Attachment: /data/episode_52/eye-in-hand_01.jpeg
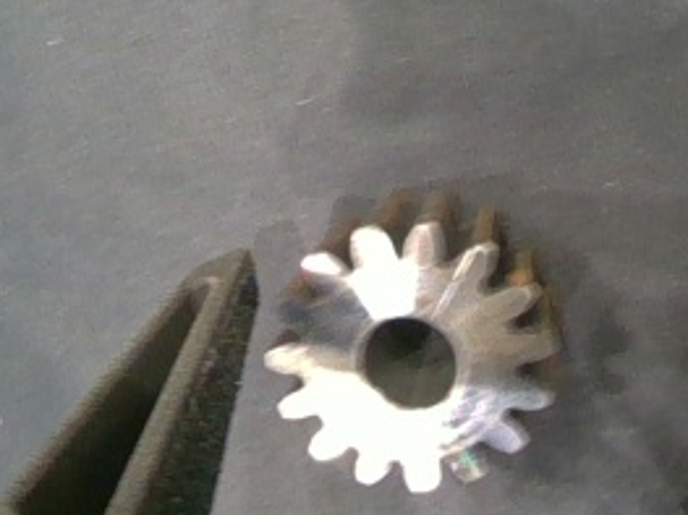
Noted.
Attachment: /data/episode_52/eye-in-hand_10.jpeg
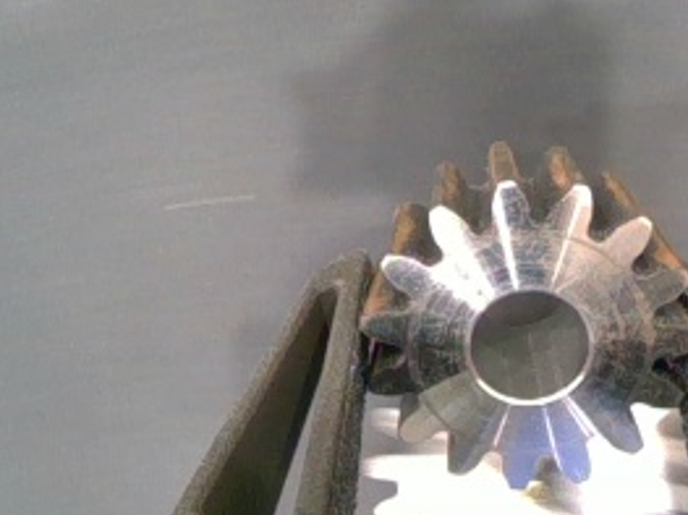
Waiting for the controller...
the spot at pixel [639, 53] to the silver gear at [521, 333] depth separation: 57 mm
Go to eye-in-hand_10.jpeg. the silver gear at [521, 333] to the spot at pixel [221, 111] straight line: 90 mm
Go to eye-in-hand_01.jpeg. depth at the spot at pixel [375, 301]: 113 mm
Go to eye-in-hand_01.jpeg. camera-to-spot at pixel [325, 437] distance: 126 mm
